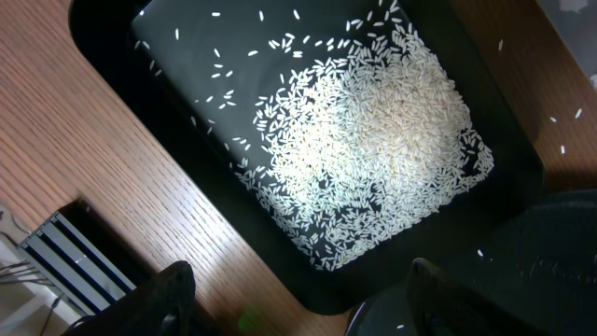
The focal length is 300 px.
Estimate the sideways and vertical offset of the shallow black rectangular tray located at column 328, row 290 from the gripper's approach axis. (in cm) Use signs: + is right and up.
(2.4, -12.6)
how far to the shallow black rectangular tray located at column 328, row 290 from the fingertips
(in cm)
16.8
